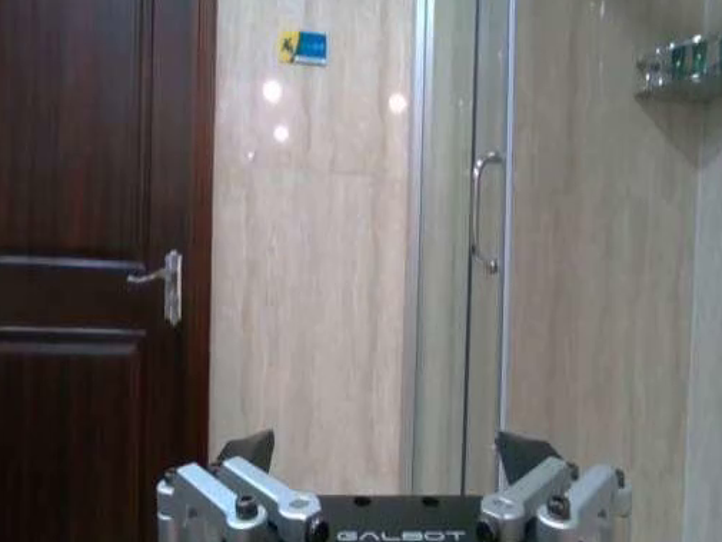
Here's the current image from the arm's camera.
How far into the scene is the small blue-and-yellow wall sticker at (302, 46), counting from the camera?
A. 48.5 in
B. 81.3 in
A. 48.5 in
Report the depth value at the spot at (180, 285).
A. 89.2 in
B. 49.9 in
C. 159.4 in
B. 49.9 in
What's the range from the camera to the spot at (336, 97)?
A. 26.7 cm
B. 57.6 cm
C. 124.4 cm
C. 124.4 cm
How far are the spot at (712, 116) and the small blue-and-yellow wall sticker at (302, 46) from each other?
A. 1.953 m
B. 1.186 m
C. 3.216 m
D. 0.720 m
B. 1.186 m
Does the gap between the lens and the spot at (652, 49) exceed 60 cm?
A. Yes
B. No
A. Yes
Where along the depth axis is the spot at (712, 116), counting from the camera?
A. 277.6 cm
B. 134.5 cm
B. 134.5 cm
